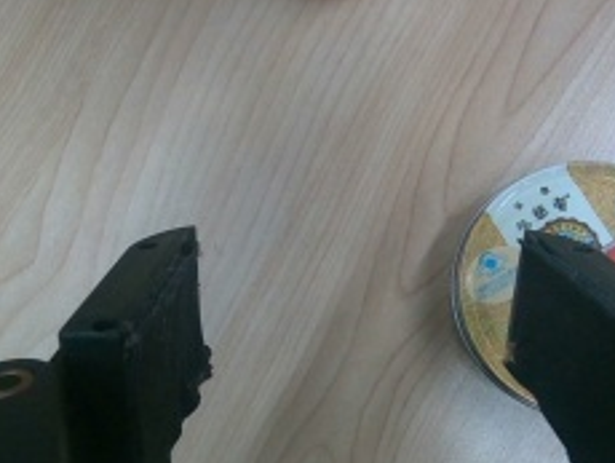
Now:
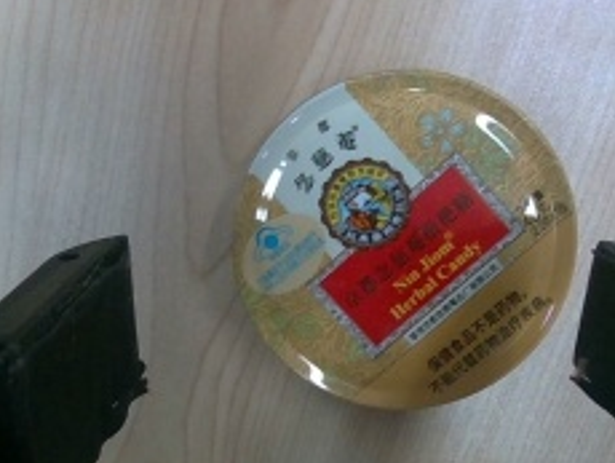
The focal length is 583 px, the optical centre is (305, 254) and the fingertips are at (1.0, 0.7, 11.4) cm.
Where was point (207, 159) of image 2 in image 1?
[430, 207]
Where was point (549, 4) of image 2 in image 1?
out of view
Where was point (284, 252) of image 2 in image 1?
[499, 273]
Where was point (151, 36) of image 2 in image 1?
[409, 116]
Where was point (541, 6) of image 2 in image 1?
out of view
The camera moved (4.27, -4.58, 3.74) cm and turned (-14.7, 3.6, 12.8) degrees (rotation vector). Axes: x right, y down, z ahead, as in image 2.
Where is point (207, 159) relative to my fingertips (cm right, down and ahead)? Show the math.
In image 1: (430, 207)
Lens distortion: small
Without the rotation = (430, 207) rotated by (14.7, -3.6, -12.8) degrees = (367, 28)
Disparity in x = 367 - 207 = 160 px
Pixels from centre = 367 - 305 = 62 px
Depth = (focal length * move right - pixels from centre * move ahead) / disparity = (583 * 4.27 - 62 * 3.74) / 160 = (2489.41 - 231.88) / 160 = 2257.53 / 160 = 14.1 cm
Right of the camera = (x - centre x) * depth / focal length = (207 - 305) * 14.1 / 583 = -2.4 cm
Down from the camera = (y - centre y) * depth / focal length = (159 - 254) * 14.1 / 583 = -2.3 cm
Offset = (right, down, depth) - fingertips = (-2.4, -2.3, 14.1) - (1.0, 0.7, 11.4) = (-3.4, -3.0, 2.7) cm
If I closed now, would that point be between the fingertips? no
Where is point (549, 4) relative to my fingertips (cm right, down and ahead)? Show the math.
In image 1: out of view, so can't triangulate
Depth by eye ≈ 13.0 cm
Right of the camera = (x - centre x) * depth / focal length = (549 - 305) * 13.0 / 583 = 5.4 cm
Down from the camera = (y - centre y) * depth / focal length = (4 - 254) * 13.0 / 583 = -5.6 cm
Offset = (right, down, depth) - fingertips = (5.4, -5.6, 13.0) - (1.0, 0.7, 11.4) = (4.4, -6.3, 1.6) cm
If I closed now, would that point be between the fingertips? no
